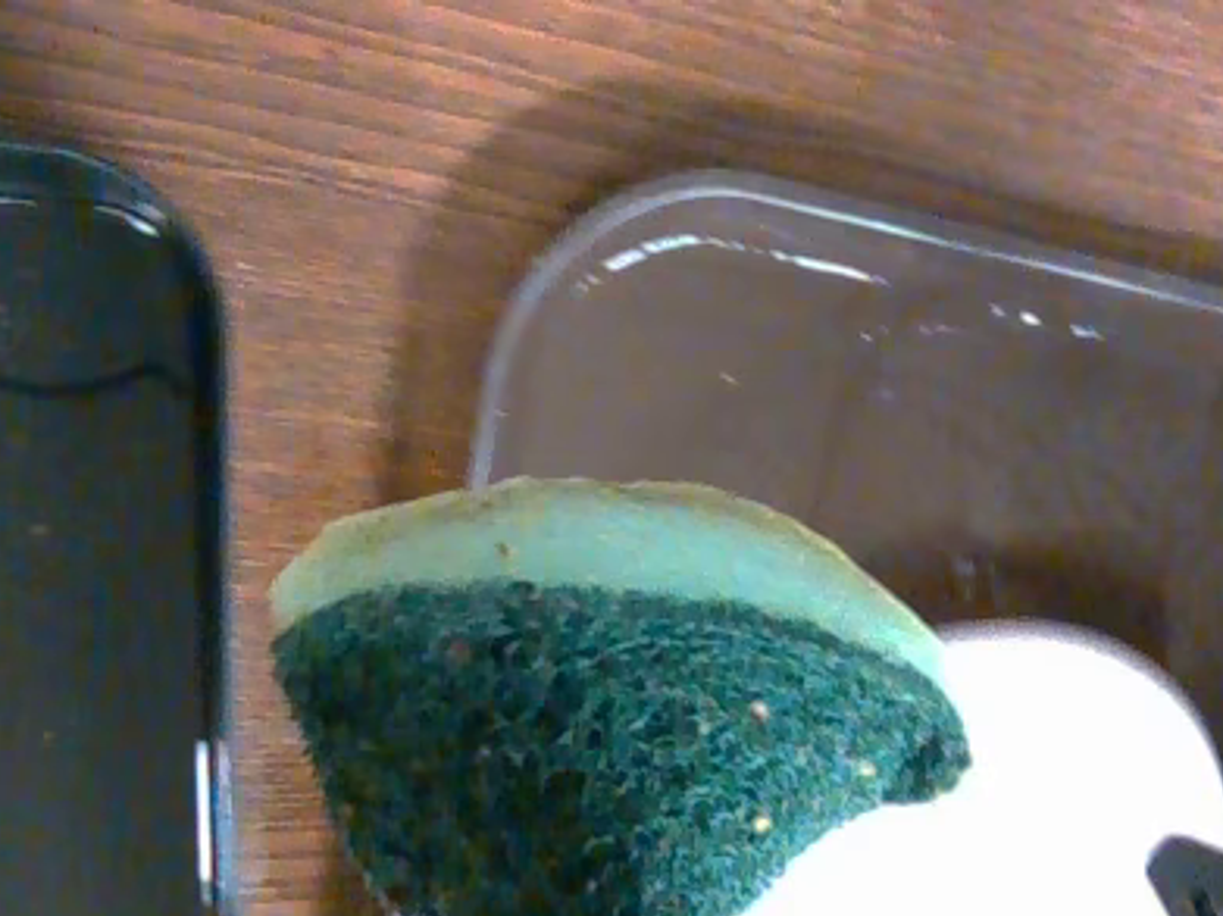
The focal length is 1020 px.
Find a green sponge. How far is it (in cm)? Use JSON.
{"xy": [611, 686], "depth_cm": 7.4}
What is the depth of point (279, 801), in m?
0.23
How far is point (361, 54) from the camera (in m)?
0.19
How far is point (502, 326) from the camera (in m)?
0.21
